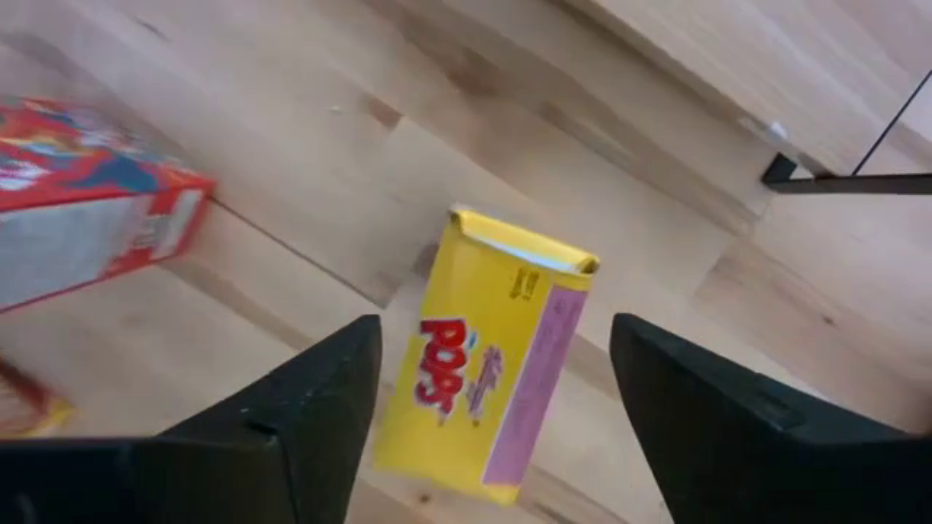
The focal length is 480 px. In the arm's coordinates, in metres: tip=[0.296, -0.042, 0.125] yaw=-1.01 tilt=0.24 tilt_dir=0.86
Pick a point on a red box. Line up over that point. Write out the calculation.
Red box: at (88, 219)
Going straight down, the gripper lands at: (505, 262)
Gap right in the picture: about -0.139 m
Gap up in the picture: about 0.025 m
Picture right, in the arm's axes = (cos(yaw), sin(yaw)) = (cos(-1.01), sin(-1.01)) = (0.532, -0.847)
Picture up, in the arm's axes = (-sin(yaw), cos(yaw)) = (0.847, 0.532)
Move = gap right * picture right + gap up * picture up = -0.139 * (0.532, -0.847) + 0.025 * (0.847, 0.532) = (-0.053, 0.131) m
Target = tip + move = (0.296, -0.042) + (-0.053, 0.131) = (0.243, 0.089) m
Distance to move = sqrt((-0.053)^2 + 0.131^2) = 0.141 m
Lined up before moving (within 0.02 m)? 0.141 >= 0.02, so no
